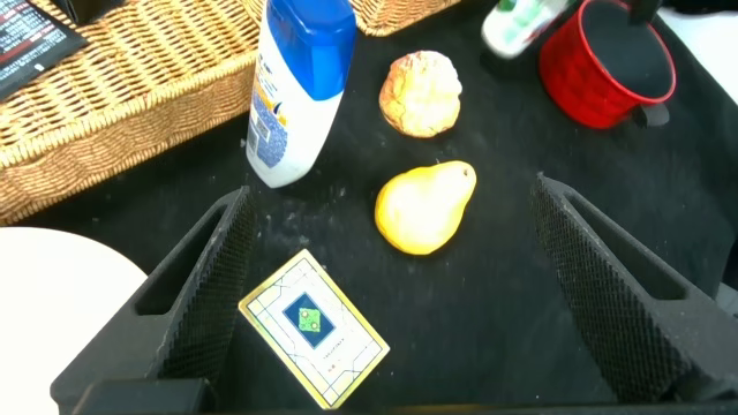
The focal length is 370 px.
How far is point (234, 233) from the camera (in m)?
0.099
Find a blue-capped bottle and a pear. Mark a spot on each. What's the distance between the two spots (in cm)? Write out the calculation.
Blue-capped bottle: pixel (308, 27), depth ≈ 15.6 cm
Pear: pixel (423, 197), depth ≈ 27.7 cm
Difference in the image plane ≈ 9.7 cm
Depth difference = 27.7 - 15.6 = 12.1 cm
Total distance = √(difference in the image plane² + depth difference²) = √(9.7² + 12.1²) = 15.5 cm
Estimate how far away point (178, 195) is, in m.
0.273
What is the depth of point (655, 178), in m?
0.467
